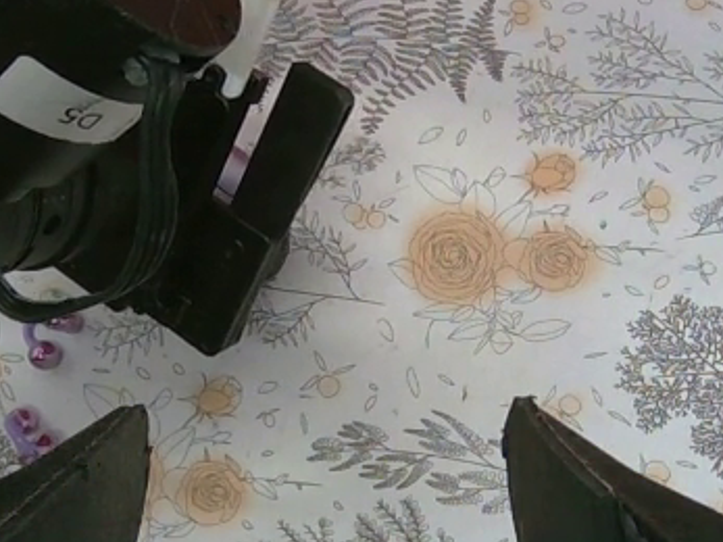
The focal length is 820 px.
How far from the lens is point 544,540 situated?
0.404 feet

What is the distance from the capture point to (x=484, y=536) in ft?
1.037

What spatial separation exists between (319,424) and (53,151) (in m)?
0.206

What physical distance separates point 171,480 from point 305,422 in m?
0.060

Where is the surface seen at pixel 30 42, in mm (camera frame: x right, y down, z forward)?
(-53, -36, 130)

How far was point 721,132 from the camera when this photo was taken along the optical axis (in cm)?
36.1

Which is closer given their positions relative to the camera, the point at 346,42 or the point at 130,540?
the point at 130,540

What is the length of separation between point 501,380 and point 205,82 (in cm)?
17.4

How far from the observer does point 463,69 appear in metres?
0.379

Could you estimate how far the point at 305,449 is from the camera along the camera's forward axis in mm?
331

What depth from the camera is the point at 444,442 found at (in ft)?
1.077

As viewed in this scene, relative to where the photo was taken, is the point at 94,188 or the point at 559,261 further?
the point at 559,261

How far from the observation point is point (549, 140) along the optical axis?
1.199 feet

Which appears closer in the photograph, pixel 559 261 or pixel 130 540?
pixel 130 540

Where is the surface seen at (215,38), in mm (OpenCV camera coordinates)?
(-26, -41, 146)

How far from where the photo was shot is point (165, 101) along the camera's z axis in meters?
0.148

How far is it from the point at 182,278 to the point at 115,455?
150mm

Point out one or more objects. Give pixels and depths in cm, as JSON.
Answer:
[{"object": "earbuds", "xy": [26, 432], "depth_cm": 33.8}]
